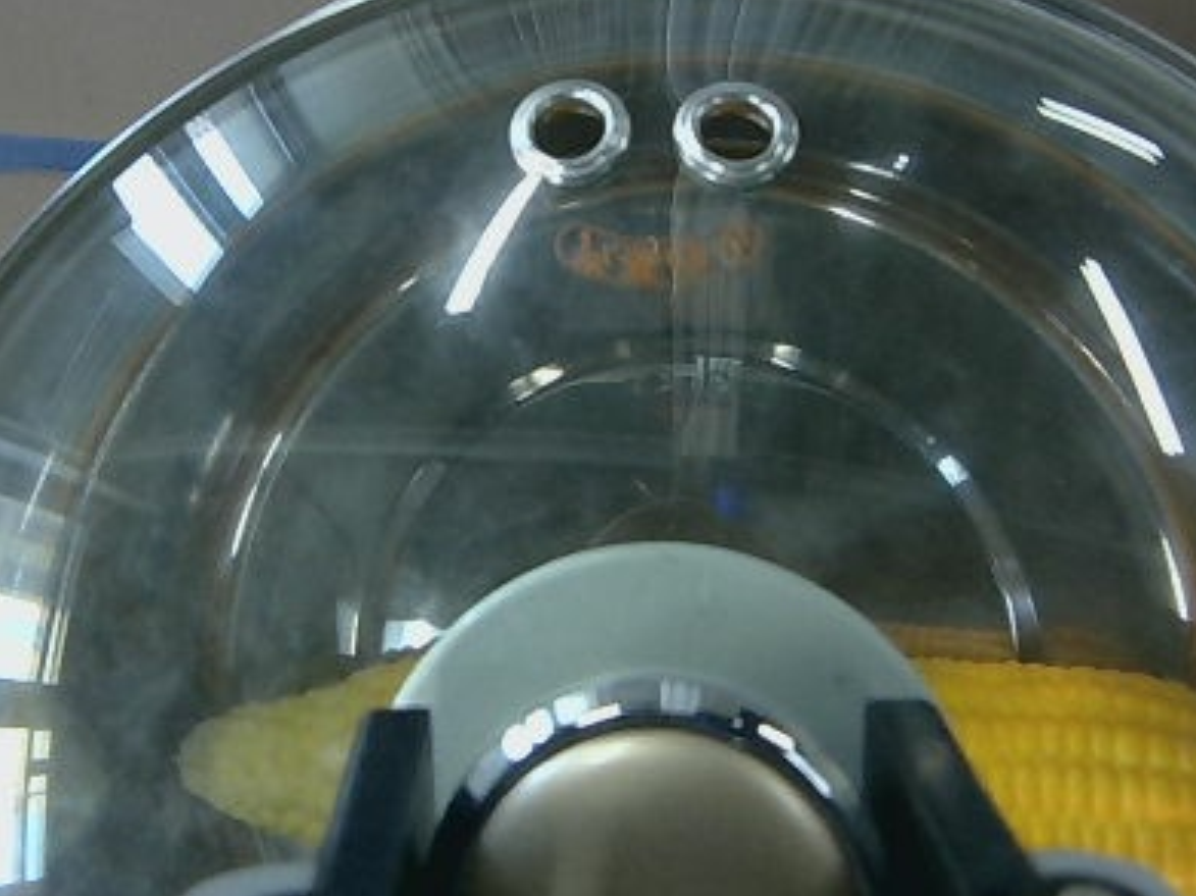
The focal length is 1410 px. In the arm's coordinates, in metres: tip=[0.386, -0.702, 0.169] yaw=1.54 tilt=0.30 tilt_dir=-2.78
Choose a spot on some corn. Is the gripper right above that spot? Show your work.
Corn: at (1105, 762)
Where the gripper would land: (646, 782)
Error right in the picture ≈ 0.064 m
Error up in the picture ≈ -0.006 m
Picture right, in the arm's axes = (cos(yaw), sin(yaw)) = (cos(1.54), sin(1.54)) = (0.031, 1.000)
Picture up, in the arm's axes = (-sin(yaw), cos(yaw)) = (-1.000, 0.031)
Move = error right · picture right + error up · picture up = 0.064 · (0.031, 1.000) + (-0.006) · (-1.000, 0.031) = (0.008, 0.064) m
New position = tip + move = (0.386, -0.702) + (0.008, 0.064) = (0.394, -0.638) m
Distance to move = √(0.008² + 0.064²) = 0.064 m
Lined up (within 0.02 m)? 0.064 ≥ 0.02, so no
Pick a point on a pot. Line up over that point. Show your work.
Pot: at (833, 258)
Where the gripper would land: (646, 782)
Error right in the picture ≈ 0.029 m
Error up in the picture ≈ 0.069 m
Picture right, in the arm's axes = (cos(yaw), sin(yaw)) = (cos(1.54), sin(1.54)) = (0.031, 1.000)
Picture up, in the arm's axes = (-sin(yaw), cos(yaw)) = (-1.000, 0.031)
Move = error right · picture right + error up · picture up = 0.029 · (0.031, 1.000) + 0.069 · (-1.000, 0.031) = (-0.068, 0.031) m
New position = tip + move = (0.386, -0.702) + (-0.068, 0.031) = (0.318, -0.671) m
Distance to move = √((-0.068)² + 0.031²) = 0.075 m
Lined up before moving (within 0.02 m)? 0.075 ≥ 0.02, so no
